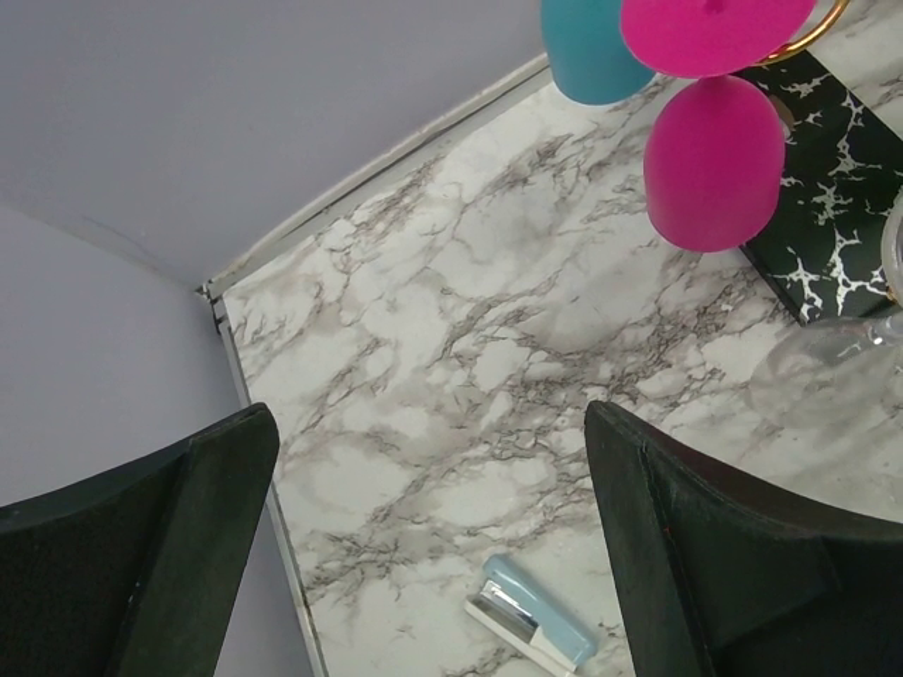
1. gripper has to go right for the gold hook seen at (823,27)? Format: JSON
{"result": true}
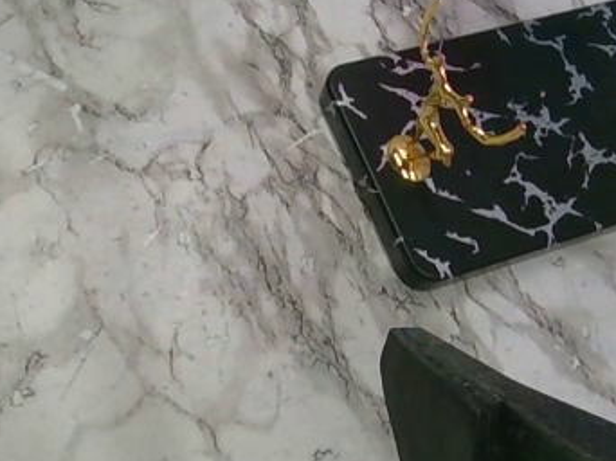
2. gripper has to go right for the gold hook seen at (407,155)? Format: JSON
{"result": true}
